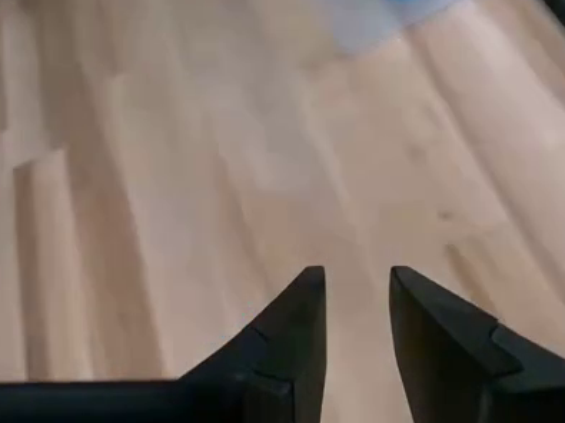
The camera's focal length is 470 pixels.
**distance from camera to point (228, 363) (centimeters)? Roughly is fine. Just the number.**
6

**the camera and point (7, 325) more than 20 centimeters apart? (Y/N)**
Y

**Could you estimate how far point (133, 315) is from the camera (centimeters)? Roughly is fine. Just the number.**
30

